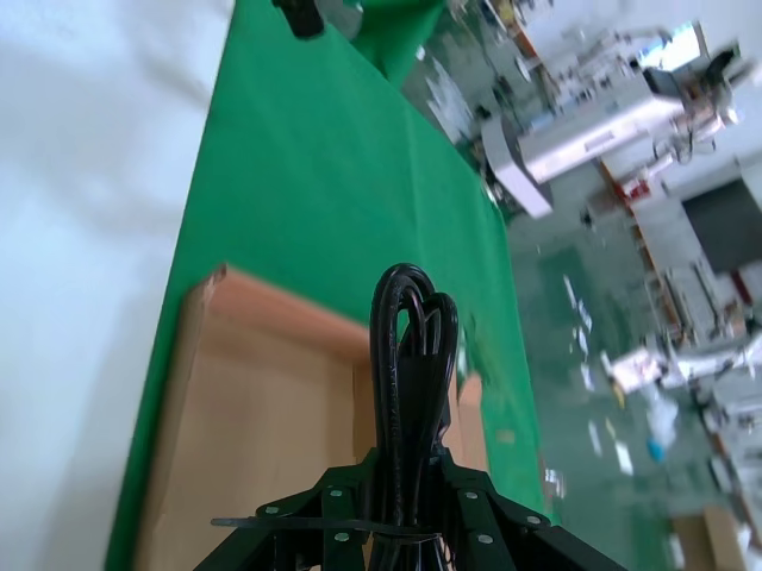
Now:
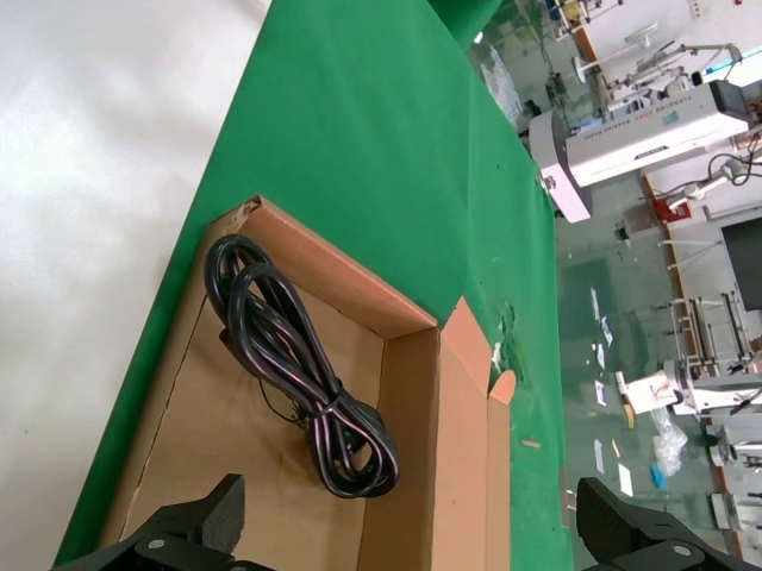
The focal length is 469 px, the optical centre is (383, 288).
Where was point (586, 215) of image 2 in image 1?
[548, 209]
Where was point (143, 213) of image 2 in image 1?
[128, 294]
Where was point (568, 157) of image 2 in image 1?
[523, 156]
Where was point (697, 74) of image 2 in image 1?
[634, 61]
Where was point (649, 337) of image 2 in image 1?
[628, 316]
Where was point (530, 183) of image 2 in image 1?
[476, 197]
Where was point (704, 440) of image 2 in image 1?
[696, 408]
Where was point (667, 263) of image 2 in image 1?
[635, 242]
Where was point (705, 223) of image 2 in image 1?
[665, 199]
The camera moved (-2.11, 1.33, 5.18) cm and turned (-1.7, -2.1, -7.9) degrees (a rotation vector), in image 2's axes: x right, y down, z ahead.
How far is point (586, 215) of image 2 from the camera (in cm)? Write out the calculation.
Same point in image 1: (548, 209)
Lens distortion: small
Without the rotation = (548, 209) rotated by (1.7, 2.1, 7.9) degrees = (579, 219)
Parallax in x = 579 - 586 = -7 px, too small to triangulate
Depth by eye ~ 290.6 cm
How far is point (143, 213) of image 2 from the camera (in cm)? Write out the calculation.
Same point in image 1: (128, 294)
Lens distortion: small
Without the rotation = (128, 294) rotated by (1.7, 2.1, 7.9) degrees = (152, 247)
Parallax in y = 247 - 213 = 34 px
Pixels from centre = 247 - 288 = -41 px
Depth = (focal length * move down - pixels from centre * move ahead) / parallax = (469 * 1.33 - (-41) * 5.18) / 34 = (623.77 - (-212.38)) / 34 = 836.15 / 34 = 24.6 cm
